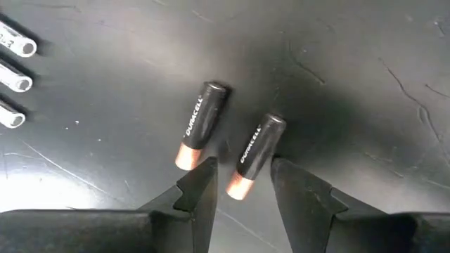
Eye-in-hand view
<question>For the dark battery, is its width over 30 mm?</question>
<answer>no</answer>
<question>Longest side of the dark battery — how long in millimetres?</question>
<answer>around 46 mm</answer>
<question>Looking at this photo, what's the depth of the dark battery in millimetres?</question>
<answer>around 106 mm</answer>
